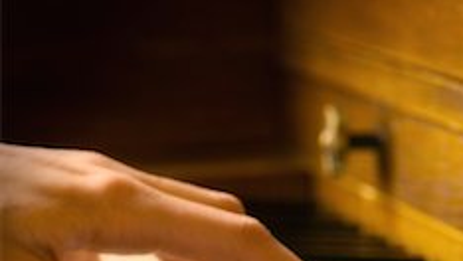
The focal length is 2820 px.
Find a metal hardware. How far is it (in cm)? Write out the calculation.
Location: (343, 141)
Opposite edges: (319, 137), (384, 147)
Size in pixels = sqrt((384 - 319)**2 + (147 - 137)**2) = 66 px
True size ~ 2.4 cm
Distance from the camera = focal length * true size / size in pixels = 2820 * 2.4 / 66 = 102.5 cm
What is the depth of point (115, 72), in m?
1.19
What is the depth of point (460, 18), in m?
0.94
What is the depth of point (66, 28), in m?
1.19
